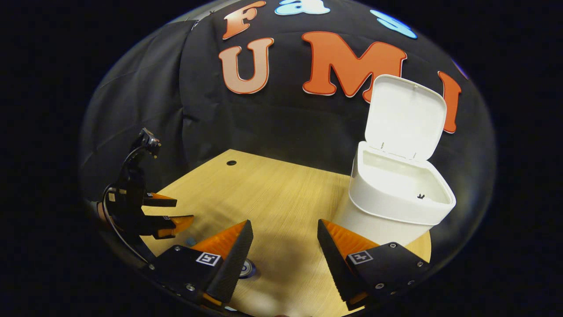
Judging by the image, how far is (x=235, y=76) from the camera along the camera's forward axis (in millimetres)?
528

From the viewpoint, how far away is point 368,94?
1.181ft

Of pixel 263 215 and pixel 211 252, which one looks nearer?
pixel 211 252

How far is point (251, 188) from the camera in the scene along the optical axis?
502mm

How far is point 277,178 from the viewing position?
1.840 ft

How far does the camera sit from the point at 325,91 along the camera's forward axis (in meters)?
0.428

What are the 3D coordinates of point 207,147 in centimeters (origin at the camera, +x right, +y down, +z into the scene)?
(-44.2, -10.0, 74.9)

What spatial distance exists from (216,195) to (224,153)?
0.366 metres

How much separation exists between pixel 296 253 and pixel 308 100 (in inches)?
21.98

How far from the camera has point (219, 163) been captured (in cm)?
64.9

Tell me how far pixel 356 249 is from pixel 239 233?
104mm

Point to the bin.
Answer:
(396,207)

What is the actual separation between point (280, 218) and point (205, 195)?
0.923 feet

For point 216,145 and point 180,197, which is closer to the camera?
point 180,197

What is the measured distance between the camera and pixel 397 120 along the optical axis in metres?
0.226

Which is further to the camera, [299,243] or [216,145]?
[216,145]

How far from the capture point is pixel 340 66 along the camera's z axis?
0.342 m

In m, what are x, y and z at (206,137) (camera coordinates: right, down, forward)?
(-0.439, -0.161, 0.721)
